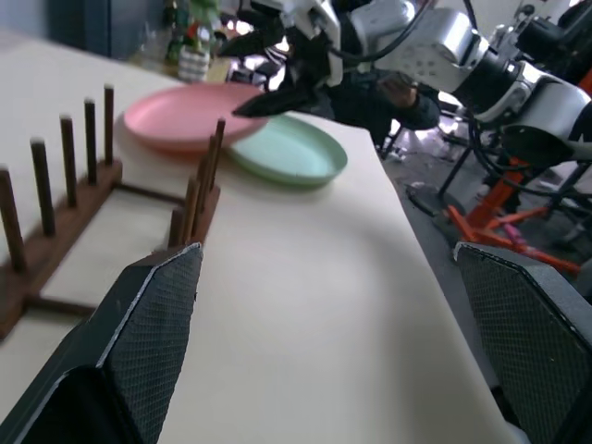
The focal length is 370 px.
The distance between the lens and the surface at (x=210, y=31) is 111.4 cm.
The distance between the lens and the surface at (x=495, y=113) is 37.4 cm.
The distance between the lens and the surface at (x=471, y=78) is 35.9 cm.
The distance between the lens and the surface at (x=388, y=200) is 52.5 cm.
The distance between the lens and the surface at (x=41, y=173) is 24.4 cm.
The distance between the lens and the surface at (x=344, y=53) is 33.3 cm.
